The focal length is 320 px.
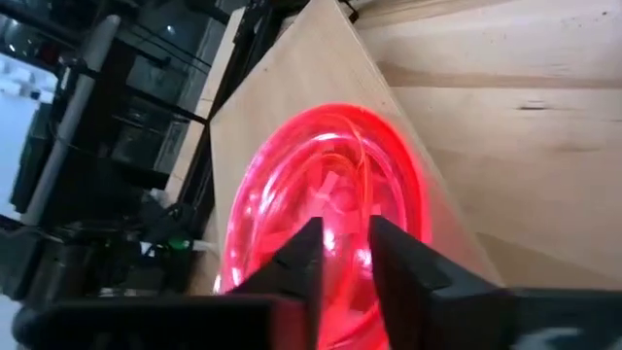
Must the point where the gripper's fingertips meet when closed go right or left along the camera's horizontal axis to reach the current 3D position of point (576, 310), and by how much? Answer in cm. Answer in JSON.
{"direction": "right", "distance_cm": 1.8}

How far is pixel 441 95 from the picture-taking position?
223 mm

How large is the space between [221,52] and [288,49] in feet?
0.926

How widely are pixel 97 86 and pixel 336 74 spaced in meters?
0.560

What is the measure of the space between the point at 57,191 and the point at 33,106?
236.5cm

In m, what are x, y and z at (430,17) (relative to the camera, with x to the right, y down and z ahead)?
(0.091, -0.126, 0.250)

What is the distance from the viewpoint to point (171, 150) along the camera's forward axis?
3040 millimetres

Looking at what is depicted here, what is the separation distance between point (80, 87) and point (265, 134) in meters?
0.524

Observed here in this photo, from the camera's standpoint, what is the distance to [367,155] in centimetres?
17.2

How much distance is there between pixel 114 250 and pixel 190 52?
3356 mm

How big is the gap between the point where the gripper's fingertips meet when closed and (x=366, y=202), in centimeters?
6.2

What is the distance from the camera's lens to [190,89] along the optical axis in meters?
3.133

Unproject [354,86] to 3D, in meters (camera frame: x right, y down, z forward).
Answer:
(0.027, -0.063, 0.222)

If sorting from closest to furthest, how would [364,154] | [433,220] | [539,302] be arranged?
[539,302], [433,220], [364,154]

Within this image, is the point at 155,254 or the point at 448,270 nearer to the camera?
the point at 448,270

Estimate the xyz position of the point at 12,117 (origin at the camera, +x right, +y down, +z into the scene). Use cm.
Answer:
(-215.3, -41.7, 220.8)

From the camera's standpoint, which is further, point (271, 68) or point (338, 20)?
point (271, 68)

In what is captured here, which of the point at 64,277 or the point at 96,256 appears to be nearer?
the point at 64,277

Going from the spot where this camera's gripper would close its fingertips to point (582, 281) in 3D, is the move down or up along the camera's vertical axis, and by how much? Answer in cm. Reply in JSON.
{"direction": "down", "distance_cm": 3.1}

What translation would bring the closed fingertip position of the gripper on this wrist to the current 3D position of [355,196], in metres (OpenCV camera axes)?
(0.011, -0.007, 0.066)

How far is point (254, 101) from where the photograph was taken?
1.033 ft

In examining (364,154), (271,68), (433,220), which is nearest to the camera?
(433,220)

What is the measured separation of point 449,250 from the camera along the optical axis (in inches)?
5.66

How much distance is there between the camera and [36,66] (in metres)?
2.226

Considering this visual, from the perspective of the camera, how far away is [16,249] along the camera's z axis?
1.018 ft

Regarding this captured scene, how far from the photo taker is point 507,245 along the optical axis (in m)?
0.170

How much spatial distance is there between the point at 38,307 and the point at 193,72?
3.254 meters
